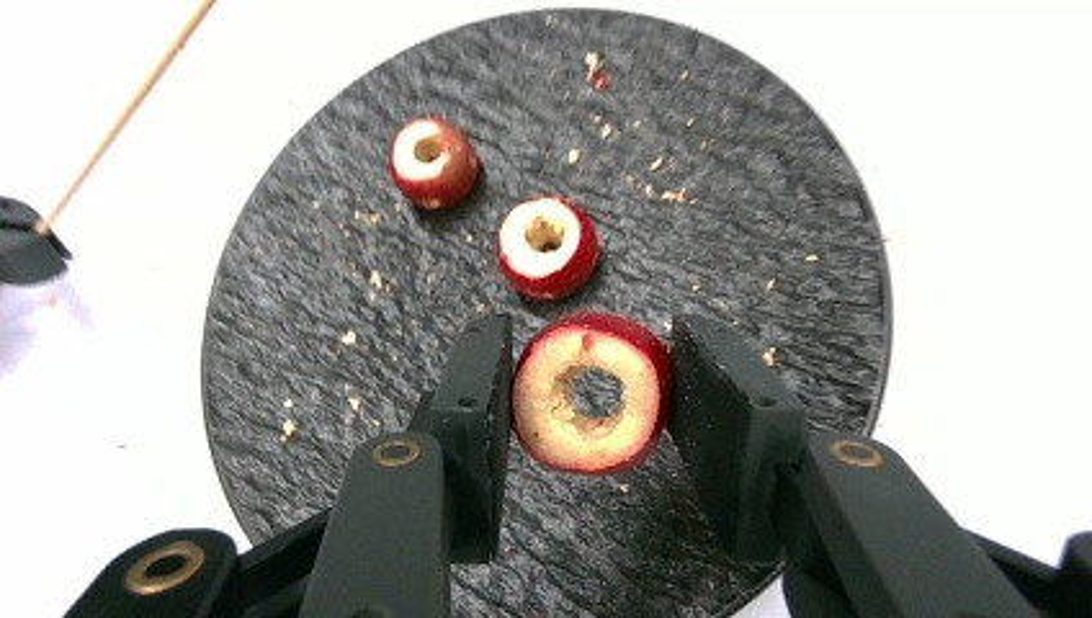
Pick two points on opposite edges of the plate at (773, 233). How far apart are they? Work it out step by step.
True span ≈ 20.9 cm
Edge pixels: (208, 310), (865, 190)
Apparent span = √((865 − 208)² + (310 − 190)²) = 668 px
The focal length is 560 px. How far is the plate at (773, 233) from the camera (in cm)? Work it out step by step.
Distance from the camera = focal length × true span ÷ apparent span = 560 × 20.9 ÷ 668 = 17.5 cm
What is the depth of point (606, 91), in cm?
19.0
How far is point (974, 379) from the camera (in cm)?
15.4
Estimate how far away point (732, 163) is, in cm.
17.2
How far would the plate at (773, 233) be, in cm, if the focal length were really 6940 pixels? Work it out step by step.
Distance from the camera = focal length × true span ÷ apparent span = 6940 × 20.9 ÷ 668 = 217.1 cm
